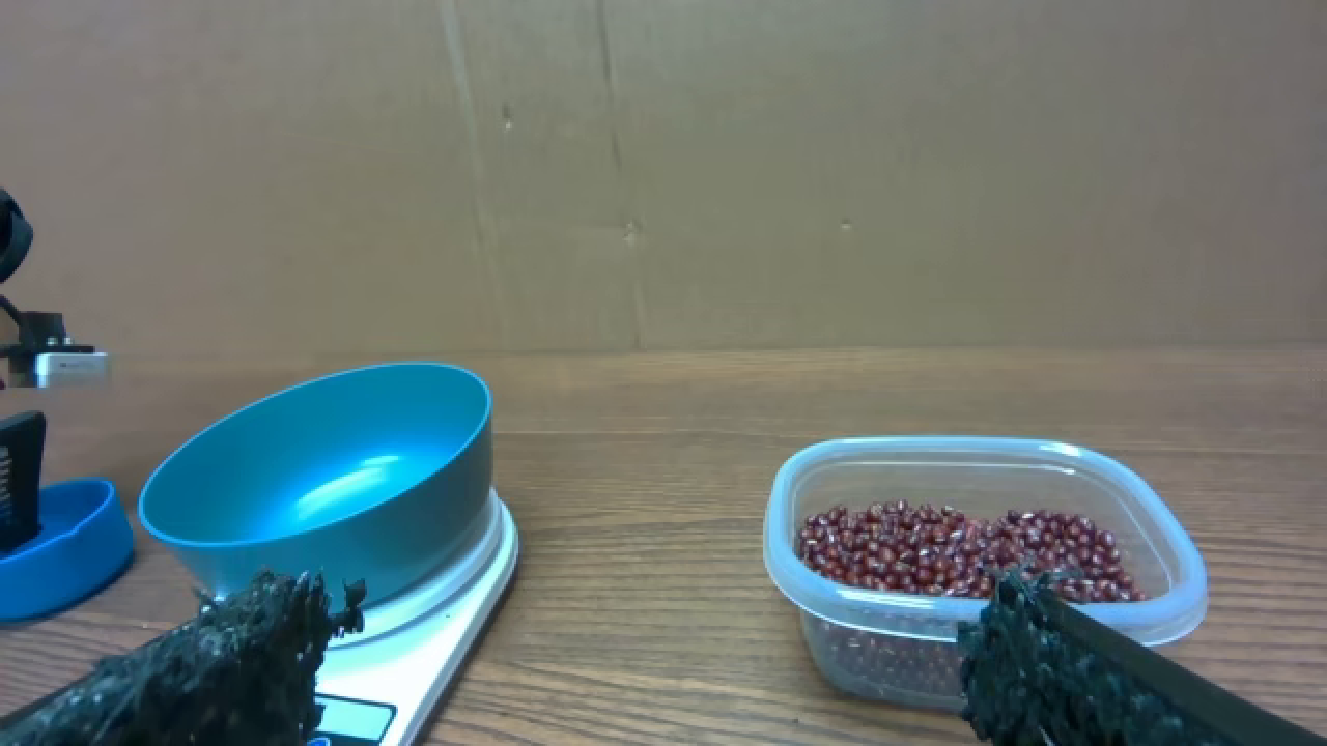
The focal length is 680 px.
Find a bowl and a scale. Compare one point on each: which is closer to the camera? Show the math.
Bowl: pixel (328, 485), depth ≈ 40.7 cm
Scale: pixel (388, 672), depth ≈ 30.2 cm
Depths: 30.2 < 40.7
Closer to the camera: scale
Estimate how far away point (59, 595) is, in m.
0.391
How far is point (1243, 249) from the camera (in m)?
0.511
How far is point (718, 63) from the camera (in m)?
0.539
